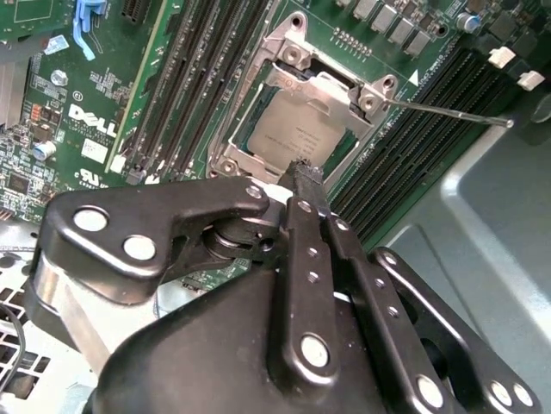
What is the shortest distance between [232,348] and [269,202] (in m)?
0.066

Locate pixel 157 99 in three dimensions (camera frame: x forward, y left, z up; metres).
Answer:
(0.175, 0.061, 0.054)

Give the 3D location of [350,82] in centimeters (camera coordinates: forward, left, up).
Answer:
(17.2, -3.8, 6.2)

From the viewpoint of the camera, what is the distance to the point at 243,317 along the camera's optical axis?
71 mm

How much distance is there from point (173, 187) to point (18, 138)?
157 mm

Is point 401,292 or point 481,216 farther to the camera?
point 481,216

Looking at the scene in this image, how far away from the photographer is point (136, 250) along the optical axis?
6.8cm

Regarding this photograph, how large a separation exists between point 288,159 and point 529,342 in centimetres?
13.3

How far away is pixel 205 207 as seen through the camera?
0.307 feet

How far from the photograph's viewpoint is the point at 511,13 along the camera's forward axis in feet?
0.515

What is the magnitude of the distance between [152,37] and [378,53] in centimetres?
10.5

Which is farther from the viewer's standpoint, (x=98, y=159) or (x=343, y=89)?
(x=98, y=159)

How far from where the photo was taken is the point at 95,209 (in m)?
0.072

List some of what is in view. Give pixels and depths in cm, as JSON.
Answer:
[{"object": "seated grey square cpu", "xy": [297, 133], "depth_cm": 18.1}]

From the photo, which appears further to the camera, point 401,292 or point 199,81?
point 199,81

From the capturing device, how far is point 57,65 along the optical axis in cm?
17.0

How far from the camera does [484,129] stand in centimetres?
18.9

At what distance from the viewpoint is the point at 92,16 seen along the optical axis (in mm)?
159
